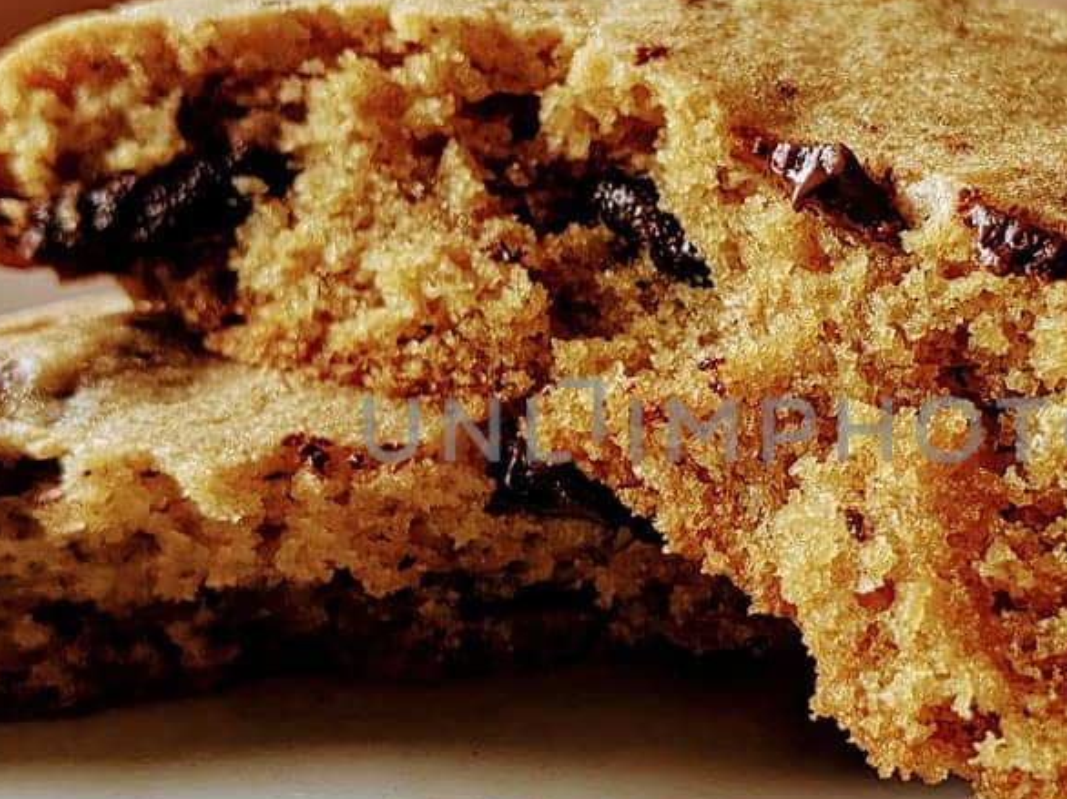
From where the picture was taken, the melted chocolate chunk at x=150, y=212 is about 0.126 metres away.
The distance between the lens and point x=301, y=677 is 0.123 metres.
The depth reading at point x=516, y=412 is 0.120 metres.
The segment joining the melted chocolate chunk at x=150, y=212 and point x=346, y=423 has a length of 0.014 metres.
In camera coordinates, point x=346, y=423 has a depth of 0.120 metres.
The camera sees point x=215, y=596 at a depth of 0.121 metres.
